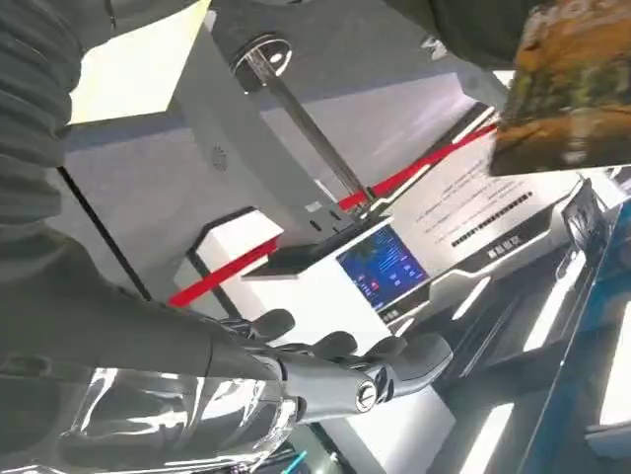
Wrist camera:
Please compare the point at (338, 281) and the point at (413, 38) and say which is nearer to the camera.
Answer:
That would be the point at (413, 38).
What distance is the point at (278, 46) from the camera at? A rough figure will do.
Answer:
2.2 metres, roughly.
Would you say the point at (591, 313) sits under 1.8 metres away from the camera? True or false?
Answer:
False
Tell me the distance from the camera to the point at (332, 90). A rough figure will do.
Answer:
Roughly 3.0 metres from the viewpoint.
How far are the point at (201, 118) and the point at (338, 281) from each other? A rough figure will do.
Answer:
That's roughly 2.6 metres.
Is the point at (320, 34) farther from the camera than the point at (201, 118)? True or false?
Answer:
True
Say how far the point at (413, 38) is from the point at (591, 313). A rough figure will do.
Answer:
Around 2.7 metres.
